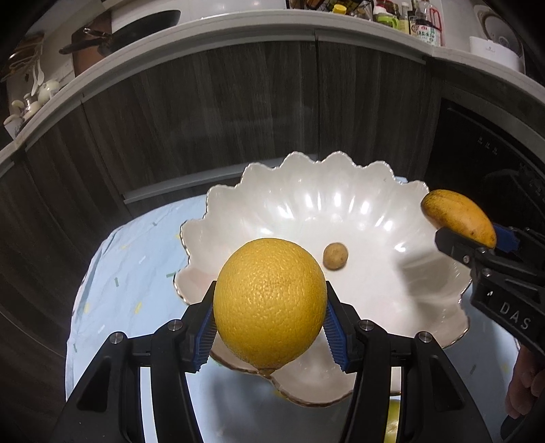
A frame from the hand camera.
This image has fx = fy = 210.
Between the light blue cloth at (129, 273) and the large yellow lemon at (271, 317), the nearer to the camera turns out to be the large yellow lemon.
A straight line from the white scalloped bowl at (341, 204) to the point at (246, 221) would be 12.9 centimeters long.
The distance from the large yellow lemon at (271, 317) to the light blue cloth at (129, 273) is 25.3 centimeters.
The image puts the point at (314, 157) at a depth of 54.0 centimeters.
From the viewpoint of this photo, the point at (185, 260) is 24.9 centimeters away.
